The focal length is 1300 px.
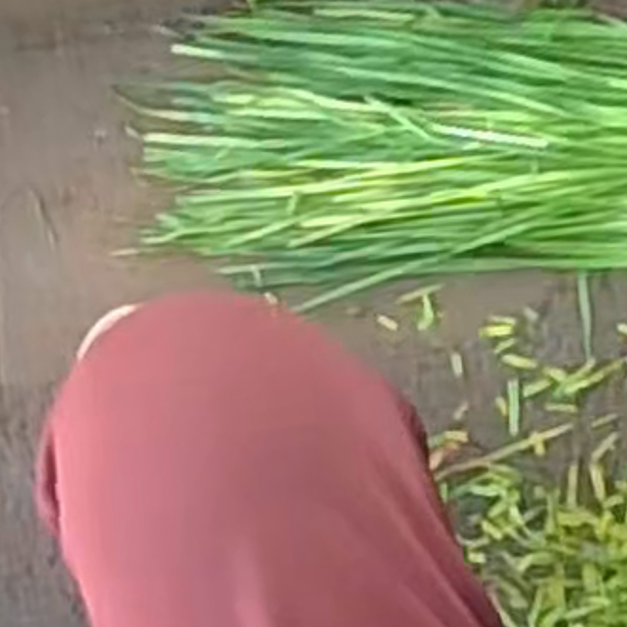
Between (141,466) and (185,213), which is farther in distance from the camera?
(185,213)

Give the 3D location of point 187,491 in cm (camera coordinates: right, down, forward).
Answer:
(-3.7, 5.2, 38.2)

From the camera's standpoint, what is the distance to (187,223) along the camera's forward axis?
899 millimetres

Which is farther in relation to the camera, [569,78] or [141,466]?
[569,78]

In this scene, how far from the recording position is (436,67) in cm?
85.6

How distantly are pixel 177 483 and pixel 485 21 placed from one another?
568mm

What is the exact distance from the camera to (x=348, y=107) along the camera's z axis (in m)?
0.87

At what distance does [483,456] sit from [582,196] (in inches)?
6.87

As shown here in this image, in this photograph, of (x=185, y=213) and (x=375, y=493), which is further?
(x=185, y=213)

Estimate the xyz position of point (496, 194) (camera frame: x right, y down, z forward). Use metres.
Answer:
(0.115, -0.074, 0.825)

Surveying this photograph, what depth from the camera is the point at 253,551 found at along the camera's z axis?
37.9 cm

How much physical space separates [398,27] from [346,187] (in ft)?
0.37

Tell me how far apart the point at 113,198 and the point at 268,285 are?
132 mm

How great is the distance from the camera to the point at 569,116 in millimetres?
826

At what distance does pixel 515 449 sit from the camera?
2.722 ft

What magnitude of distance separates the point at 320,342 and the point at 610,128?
46.4 cm

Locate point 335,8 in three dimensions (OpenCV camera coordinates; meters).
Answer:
(0.015, -0.202, 0.898)

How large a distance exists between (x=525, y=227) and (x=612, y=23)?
148mm

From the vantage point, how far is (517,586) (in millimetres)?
814

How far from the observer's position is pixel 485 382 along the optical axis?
841mm

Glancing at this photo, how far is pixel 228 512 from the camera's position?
1.247 feet
